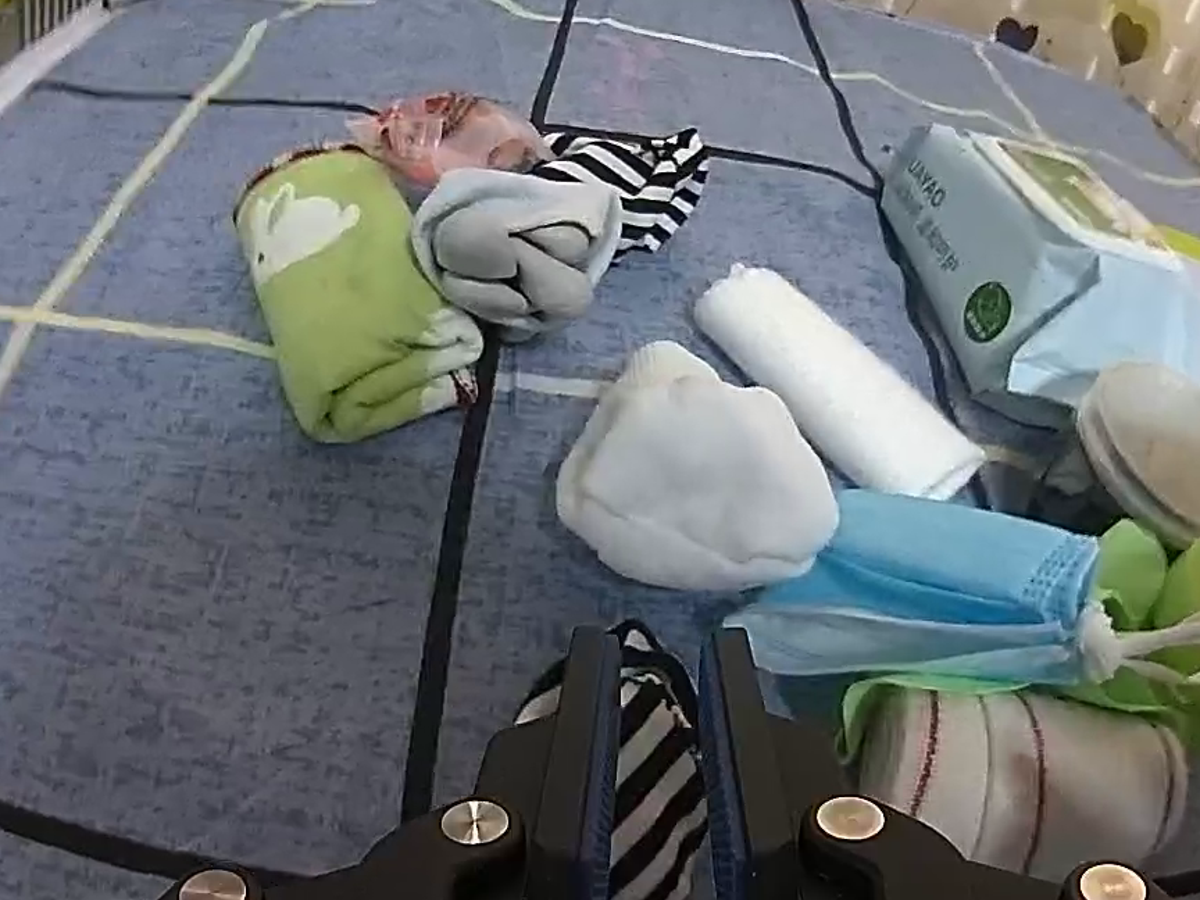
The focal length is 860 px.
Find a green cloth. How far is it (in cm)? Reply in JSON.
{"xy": [374, 349], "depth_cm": 22.3}
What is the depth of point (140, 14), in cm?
39.3
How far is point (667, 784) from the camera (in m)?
0.162
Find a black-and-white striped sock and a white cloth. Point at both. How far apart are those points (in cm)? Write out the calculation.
Black-and-white striped sock: pixel (659, 172), depth: about 29.8 cm
White cloth: pixel (690, 479), depth: about 19.5 cm
Offset across the image: about 10.5 cm
Depth offset = 29.8 - 19.5 = 10.3 cm
Straight-line distance = sqrt(offset across the image^2 + depth offset^2) = sqrt(10.5^2 + 10.3^2) = 14.7 cm
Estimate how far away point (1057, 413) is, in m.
0.279
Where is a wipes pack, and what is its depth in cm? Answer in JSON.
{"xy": [1045, 279], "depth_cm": 27.7}
